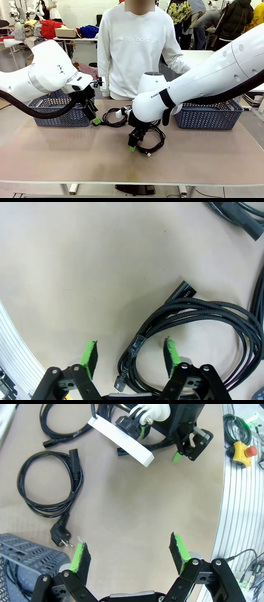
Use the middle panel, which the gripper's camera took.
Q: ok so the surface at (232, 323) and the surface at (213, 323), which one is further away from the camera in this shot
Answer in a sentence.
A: Of the surface at (232, 323) and the surface at (213, 323), the more distant from the viewpoint is the surface at (213, 323).
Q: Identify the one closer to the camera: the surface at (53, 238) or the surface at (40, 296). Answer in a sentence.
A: Comparing the surface at (53, 238) with the surface at (40, 296), the nearer to the camera is the surface at (53, 238).
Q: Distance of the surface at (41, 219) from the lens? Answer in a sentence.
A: The distance from the camera to the surface at (41, 219) comes out to 0.135m.
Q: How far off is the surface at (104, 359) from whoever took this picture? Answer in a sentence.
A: The estimated depth of the surface at (104, 359) from the camera is 0.179m.
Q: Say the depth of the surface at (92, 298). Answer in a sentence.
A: The distance from the camera to the surface at (92, 298) comes out to 0.156m.
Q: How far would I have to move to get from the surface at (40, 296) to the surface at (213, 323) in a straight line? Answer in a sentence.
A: A straight line from the surface at (40, 296) to the surface at (213, 323) would be 0.210m long.
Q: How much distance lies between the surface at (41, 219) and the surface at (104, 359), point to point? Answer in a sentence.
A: The estimated distance from the surface at (104, 359) to the surface at (41, 219) is 0.191m.
